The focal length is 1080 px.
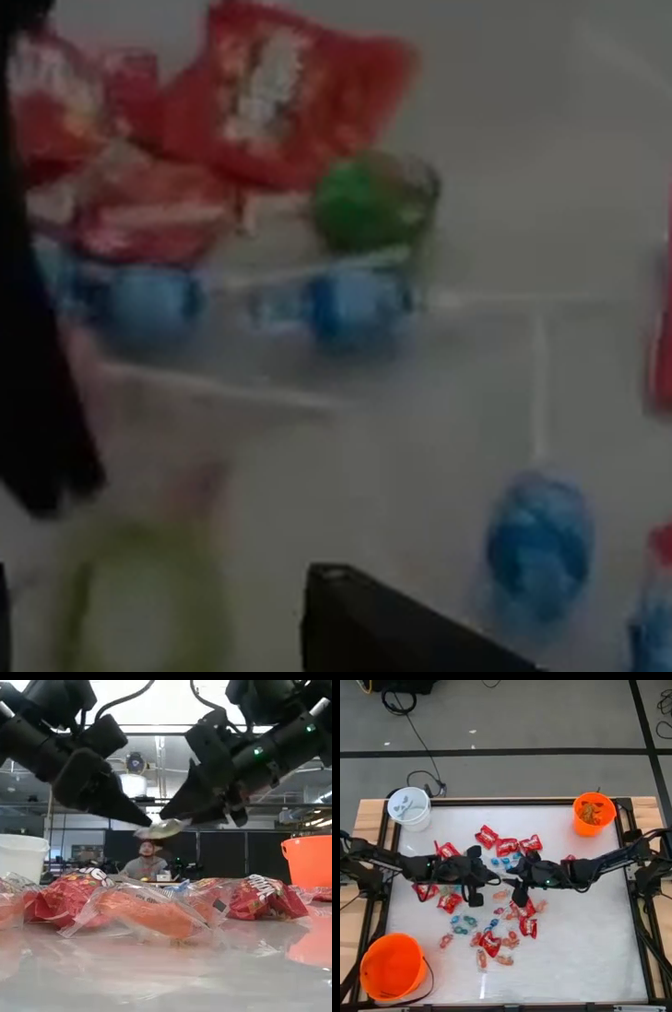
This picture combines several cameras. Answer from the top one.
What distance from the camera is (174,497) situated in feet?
0.80

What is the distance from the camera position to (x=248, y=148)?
12.82 inches

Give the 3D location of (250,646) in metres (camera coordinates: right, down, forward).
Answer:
(-0.017, 0.063, 0.219)

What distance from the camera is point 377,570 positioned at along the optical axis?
234 mm

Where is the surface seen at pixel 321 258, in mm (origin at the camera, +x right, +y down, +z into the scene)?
(-5, -20, 294)

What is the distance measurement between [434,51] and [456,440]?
16.4cm

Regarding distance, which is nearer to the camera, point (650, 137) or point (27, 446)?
point (27, 446)

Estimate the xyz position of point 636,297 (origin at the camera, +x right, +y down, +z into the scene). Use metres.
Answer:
(0.071, -0.009, 0.295)

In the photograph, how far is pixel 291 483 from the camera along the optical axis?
24.9 cm

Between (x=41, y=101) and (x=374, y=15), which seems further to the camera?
(x=374, y=15)

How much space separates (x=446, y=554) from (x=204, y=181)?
132 mm

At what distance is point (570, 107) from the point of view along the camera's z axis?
0.35m

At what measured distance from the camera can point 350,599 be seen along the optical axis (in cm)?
9.7

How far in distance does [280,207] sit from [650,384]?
101mm

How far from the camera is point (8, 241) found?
11.7 cm

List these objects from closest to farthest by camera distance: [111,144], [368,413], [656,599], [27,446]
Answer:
[27,446]
[656,599]
[368,413]
[111,144]

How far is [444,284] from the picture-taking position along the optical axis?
0.30 metres

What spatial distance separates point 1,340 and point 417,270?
0.19 meters

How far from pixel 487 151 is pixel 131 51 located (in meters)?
0.12

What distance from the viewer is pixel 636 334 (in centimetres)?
28.6

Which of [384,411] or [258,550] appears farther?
[384,411]

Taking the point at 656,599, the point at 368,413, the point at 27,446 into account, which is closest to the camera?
the point at 27,446

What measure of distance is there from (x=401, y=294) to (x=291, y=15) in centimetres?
13.8
